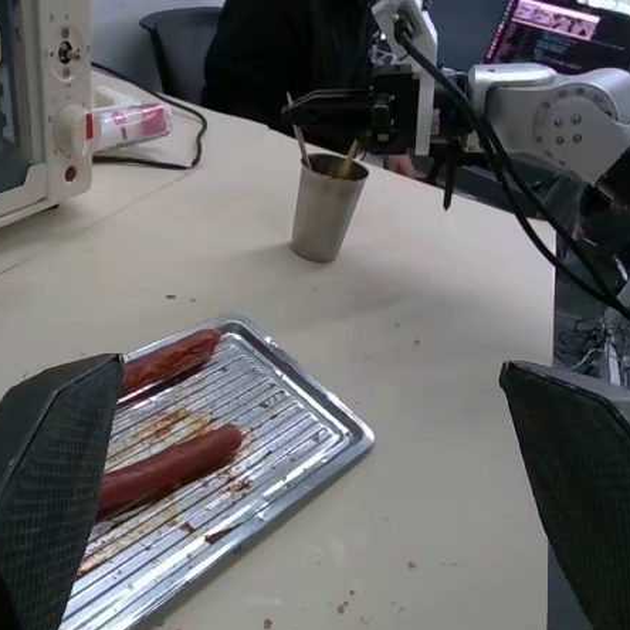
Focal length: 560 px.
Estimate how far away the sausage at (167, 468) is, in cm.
29.6
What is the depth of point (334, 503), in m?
0.305
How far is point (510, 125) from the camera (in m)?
0.402
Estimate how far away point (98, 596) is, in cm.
23.5
